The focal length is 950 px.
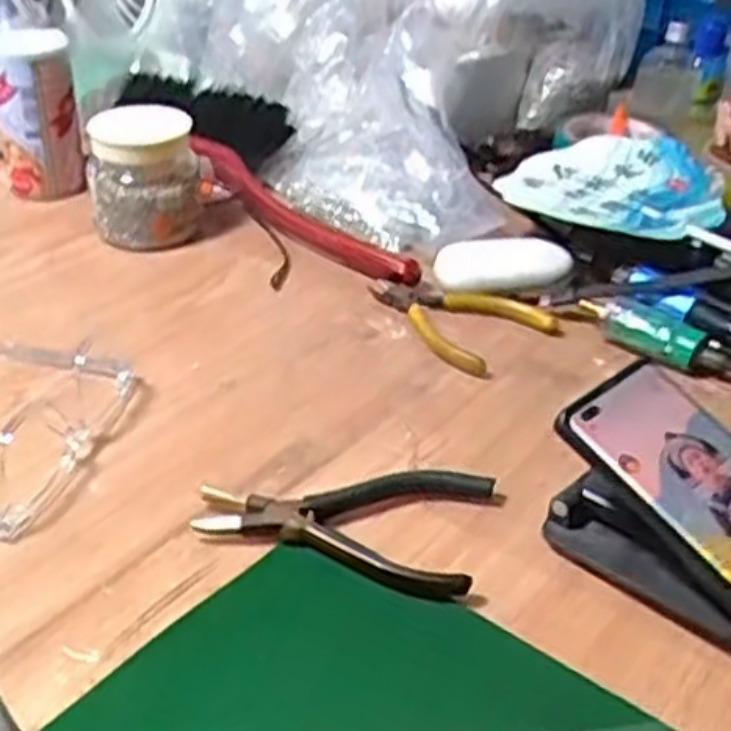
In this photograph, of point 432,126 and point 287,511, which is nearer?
point 287,511

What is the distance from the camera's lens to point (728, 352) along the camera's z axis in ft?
1.913

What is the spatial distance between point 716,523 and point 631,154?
38.3 centimetres

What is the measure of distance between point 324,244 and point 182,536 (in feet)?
0.962

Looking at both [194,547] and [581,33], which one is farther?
[581,33]

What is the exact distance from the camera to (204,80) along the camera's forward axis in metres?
0.873

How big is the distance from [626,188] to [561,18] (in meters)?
0.233

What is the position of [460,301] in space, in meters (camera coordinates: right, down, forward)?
(0.062, -0.042, 0.633)

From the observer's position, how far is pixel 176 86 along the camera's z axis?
0.849 meters

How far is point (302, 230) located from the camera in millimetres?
703

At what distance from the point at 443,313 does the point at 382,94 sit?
19.9cm

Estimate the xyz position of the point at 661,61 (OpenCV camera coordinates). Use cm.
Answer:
(25.2, -25.9, 84.3)

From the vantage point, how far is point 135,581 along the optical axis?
437 millimetres

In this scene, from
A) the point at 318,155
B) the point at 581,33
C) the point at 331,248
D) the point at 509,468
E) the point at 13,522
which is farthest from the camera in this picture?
the point at 581,33

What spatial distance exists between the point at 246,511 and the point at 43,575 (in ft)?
0.330

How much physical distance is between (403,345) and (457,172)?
0.159 meters

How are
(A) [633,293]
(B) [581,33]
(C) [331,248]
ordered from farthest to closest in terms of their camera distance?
(B) [581,33]
(C) [331,248]
(A) [633,293]

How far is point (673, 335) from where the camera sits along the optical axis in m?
0.577

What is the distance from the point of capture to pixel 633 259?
626 mm

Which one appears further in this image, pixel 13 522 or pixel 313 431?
pixel 313 431

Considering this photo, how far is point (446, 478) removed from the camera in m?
0.485

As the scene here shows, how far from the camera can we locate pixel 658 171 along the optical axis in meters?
0.701

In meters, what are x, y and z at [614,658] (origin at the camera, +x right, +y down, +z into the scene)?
(0.106, 0.124, 0.405)
